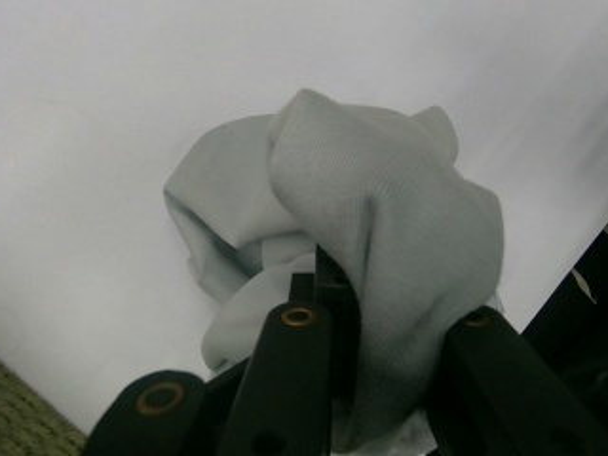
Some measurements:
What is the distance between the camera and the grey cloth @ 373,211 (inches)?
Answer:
3.0 inches.
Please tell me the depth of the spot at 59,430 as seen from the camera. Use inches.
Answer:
11.8 inches.
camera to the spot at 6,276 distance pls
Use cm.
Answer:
31.9 centimeters.
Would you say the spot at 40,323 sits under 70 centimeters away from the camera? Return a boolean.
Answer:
True
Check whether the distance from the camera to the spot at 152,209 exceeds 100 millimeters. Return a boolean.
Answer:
True
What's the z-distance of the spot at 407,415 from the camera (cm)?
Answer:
7.9 centimeters.
